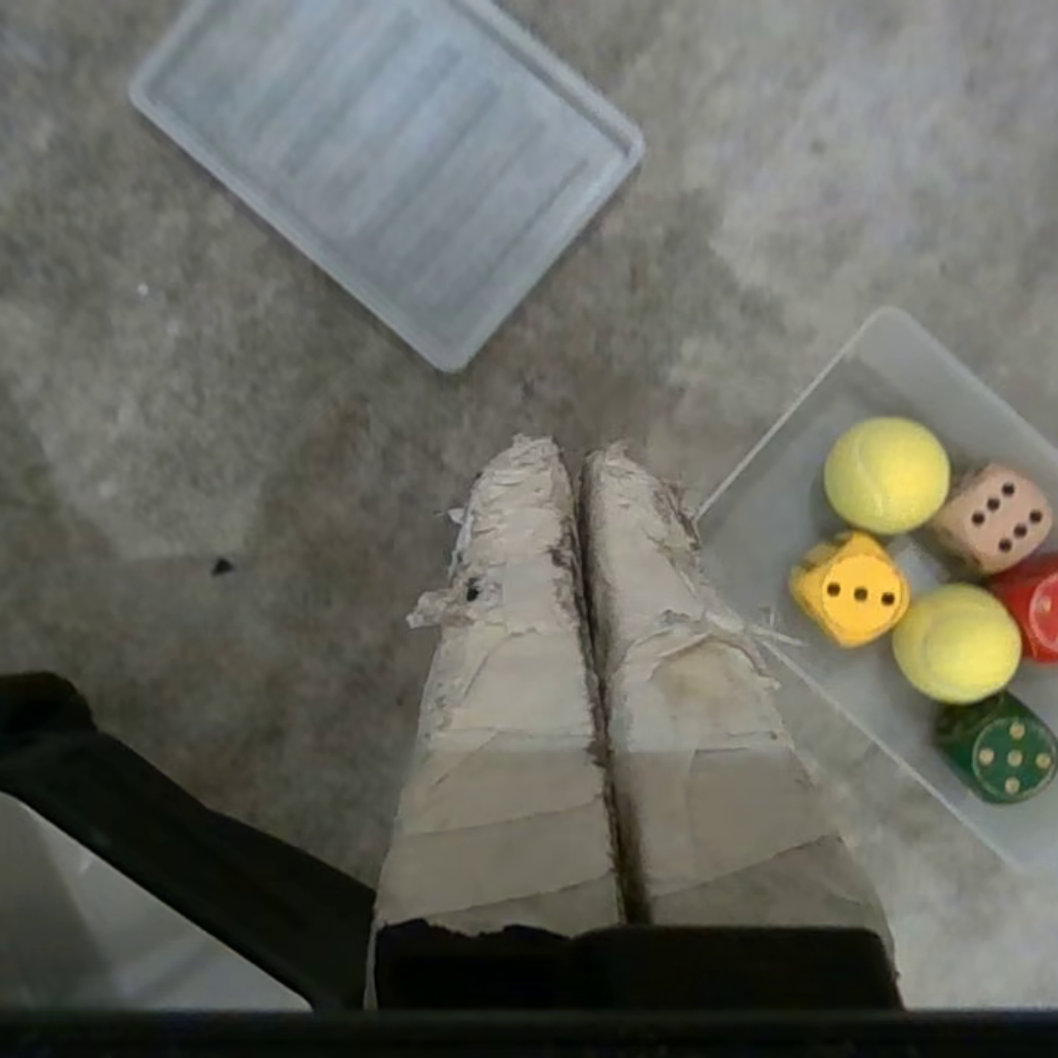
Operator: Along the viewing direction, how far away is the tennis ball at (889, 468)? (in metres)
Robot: 0.500
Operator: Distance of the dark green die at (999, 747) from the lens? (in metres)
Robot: 0.510
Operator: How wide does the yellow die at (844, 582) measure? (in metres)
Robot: 0.059
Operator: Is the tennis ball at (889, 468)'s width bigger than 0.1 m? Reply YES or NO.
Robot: NO
